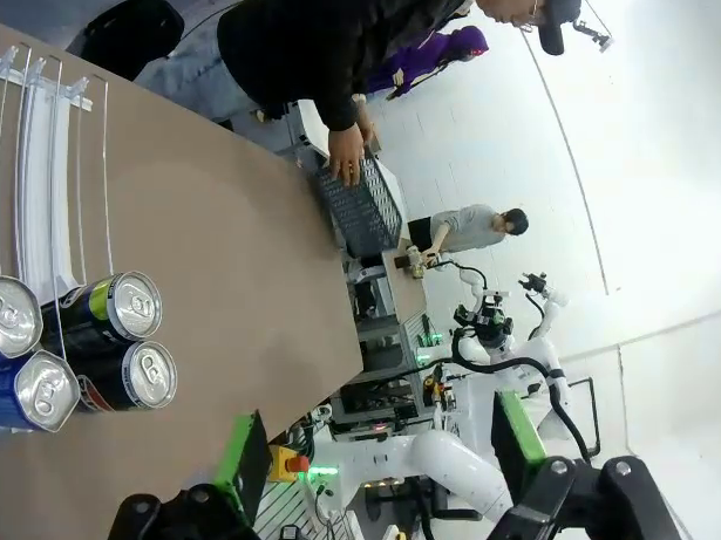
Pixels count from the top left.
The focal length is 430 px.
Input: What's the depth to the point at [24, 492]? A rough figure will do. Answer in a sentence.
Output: The range from the camera to the point at [24, 492] is 0.3 m.
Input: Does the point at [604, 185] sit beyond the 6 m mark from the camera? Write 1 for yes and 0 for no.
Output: 0
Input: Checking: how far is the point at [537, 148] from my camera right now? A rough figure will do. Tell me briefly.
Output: The point at [537, 148] sits 4.1 m from the camera.
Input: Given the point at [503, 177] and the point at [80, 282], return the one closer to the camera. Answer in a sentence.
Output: Of the point at [503, 177] and the point at [80, 282], the shallower in depth is the point at [80, 282].
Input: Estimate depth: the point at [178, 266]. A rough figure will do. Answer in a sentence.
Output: The point at [178, 266] appears at a camera distance of 0.6 m.
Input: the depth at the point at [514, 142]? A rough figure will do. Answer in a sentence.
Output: Looking through the camera, the point at [514, 142] is about 4.1 m away.
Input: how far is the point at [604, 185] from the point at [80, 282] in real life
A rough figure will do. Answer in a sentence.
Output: The 3D distance between the point at [80, 282] and the point at [604, 185] comes to 4.5 m.
